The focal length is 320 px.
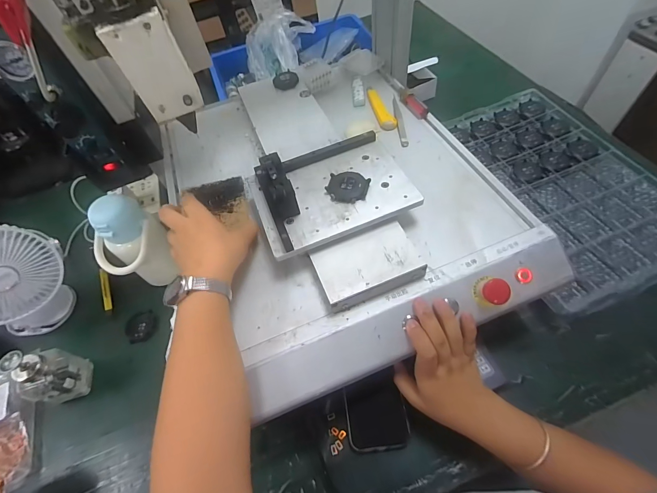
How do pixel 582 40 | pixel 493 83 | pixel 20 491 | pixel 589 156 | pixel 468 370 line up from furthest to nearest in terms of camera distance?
pixel 582 40
pixel 493 83
pixel 589 156
pixel 20 491
pixel 468 370

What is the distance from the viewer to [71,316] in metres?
0.58

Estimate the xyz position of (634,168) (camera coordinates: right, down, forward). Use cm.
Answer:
(51.9, -13.3, 54.9)

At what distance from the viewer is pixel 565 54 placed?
1121 mm

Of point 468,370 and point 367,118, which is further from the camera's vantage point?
point 367,118

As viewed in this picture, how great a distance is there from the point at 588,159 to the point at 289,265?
0.58 m

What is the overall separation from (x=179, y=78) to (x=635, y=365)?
65.6 cm

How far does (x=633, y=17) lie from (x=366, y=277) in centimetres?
121.1

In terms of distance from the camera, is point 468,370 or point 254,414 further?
point 468,370

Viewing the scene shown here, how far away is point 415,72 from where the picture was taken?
29.84 inches

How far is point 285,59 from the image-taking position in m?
0.83

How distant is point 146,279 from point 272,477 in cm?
37.6

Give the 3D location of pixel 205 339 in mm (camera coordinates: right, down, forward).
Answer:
(-122, 92, 320)

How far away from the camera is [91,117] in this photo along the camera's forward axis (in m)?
0.48

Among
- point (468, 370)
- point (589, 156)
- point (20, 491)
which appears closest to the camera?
point (468, 370)

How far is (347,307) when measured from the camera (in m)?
0.37

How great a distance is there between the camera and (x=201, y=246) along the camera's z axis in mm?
362

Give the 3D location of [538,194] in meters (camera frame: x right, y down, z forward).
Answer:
(0.383, -0.095, 0.590)

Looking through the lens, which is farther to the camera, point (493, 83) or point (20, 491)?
point (493, 83)

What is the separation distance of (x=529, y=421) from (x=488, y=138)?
53.5cm

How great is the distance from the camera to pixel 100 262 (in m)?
0.50

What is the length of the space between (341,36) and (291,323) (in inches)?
33.99

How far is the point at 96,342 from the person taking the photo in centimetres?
54.9
